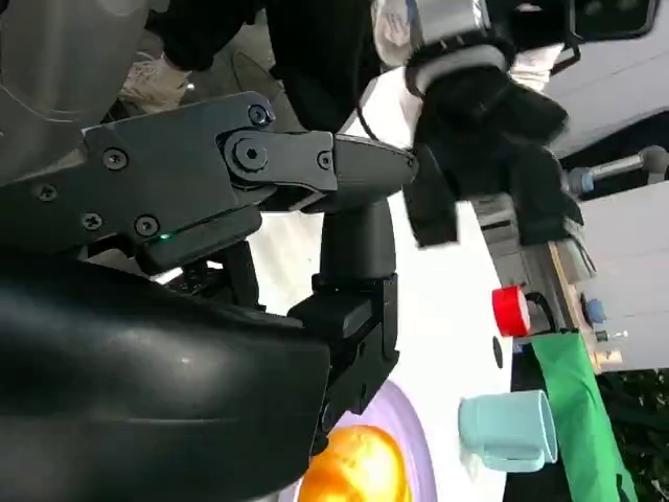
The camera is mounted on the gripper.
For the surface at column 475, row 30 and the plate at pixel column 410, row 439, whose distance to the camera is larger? plate at pixel column 410, row 439
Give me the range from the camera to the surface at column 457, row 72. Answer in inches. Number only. 9.1
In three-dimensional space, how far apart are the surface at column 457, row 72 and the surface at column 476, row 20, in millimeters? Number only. 28
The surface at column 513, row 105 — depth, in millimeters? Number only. 212
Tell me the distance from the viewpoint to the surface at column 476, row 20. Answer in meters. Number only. 0.224
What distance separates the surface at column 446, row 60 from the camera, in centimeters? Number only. 23.4
